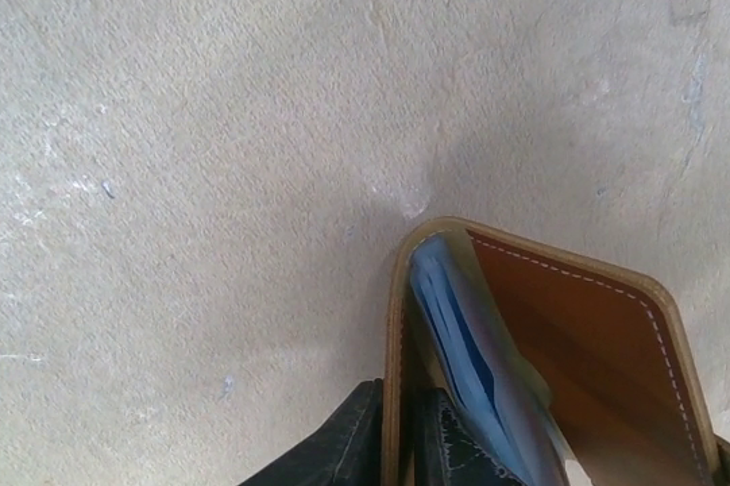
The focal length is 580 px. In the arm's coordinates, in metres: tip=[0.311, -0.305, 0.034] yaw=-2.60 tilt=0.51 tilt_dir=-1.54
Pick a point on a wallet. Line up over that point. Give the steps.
Wallet: pixel (586, 313)
Where the gripper would land: (386, 355)
Gap right in the image ≈ 0.032 m
Gap up in the image ≈ 0.032 m
Image right, in the arm's axes = (cos(yaw), sin(yaw)) = (cos(-2.60), sin(-2.60)) = (-0.857, -0.516)
Image up, in the arm's axes = (-sin(yaw), cos(yaw)) = (0.516, -0.857)
Move = gap right × image right + gap up × image up = 0.032 × (-0.857, -0.516) + 0.032 × (0.516, -0.857) = (-0.011, -0.044) m
New position = tip + move = (0.311, -0.305) + (-0.011, -0.044) = (0.300, -0.349) m
Length of the move = √((-0.011)² + (-0.044)²) = 0.045 m
Lined up before the move (within 0.02 m)? 0.045 ≥ 0.02, so no
